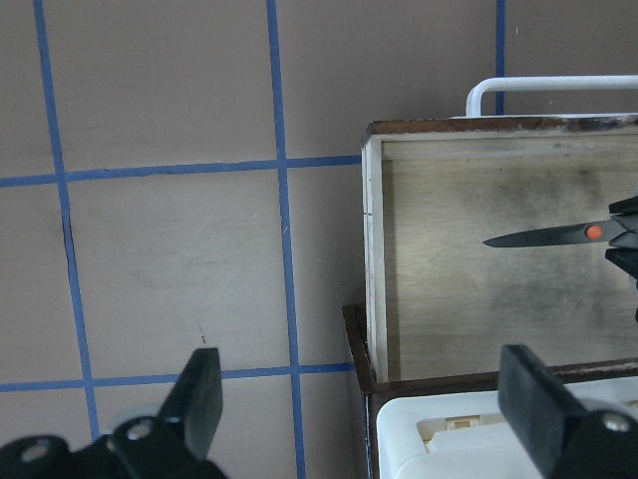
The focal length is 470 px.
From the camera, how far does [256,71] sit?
0.494 metres

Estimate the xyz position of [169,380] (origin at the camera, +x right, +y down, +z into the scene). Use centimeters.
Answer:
(-18.3, 16.6, 54.1)

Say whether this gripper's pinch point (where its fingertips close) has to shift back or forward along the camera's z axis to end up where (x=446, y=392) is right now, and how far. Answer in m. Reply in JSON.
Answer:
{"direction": "forward", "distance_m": 0.164}

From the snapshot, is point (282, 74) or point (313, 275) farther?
point (313, 275)

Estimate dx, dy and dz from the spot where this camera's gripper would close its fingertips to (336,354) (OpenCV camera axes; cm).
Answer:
(-0.1, 9.7, 38.2)

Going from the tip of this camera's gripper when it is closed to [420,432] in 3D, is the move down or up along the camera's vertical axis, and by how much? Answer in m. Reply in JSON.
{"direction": "down", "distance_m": 0.079}

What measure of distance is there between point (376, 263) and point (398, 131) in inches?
3.90

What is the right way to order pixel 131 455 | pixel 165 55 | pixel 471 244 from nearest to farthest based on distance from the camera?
pixel 131 455
pixel 471 244
pixel 165 55

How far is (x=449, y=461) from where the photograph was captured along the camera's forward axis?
25.1 centimetres

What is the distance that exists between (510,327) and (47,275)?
0.488 meters

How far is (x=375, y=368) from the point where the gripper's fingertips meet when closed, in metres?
0.211

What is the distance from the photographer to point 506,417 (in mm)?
138

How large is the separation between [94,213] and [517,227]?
0.435 metres

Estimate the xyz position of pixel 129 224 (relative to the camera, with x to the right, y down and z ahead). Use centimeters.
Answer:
(-21.8, -1.6, 51.4)

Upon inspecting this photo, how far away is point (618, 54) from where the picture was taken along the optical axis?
50.2 centimetres

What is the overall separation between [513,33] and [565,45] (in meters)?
0.059

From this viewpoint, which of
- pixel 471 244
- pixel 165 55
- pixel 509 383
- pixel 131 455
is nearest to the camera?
pixel 131 455

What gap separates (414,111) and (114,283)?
15.11 inches

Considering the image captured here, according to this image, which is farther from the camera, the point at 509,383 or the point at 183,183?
the point at 183,183

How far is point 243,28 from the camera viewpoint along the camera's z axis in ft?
1.600

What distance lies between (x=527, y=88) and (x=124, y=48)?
399mm

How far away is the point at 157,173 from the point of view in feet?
1.663

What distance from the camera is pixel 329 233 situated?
52.1cm

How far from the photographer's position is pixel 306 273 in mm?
527

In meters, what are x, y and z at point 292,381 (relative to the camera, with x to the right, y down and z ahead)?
(-0.040, 0.168, 0.545)

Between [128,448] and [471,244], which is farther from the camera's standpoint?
[471,244]

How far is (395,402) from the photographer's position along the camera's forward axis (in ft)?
1.039
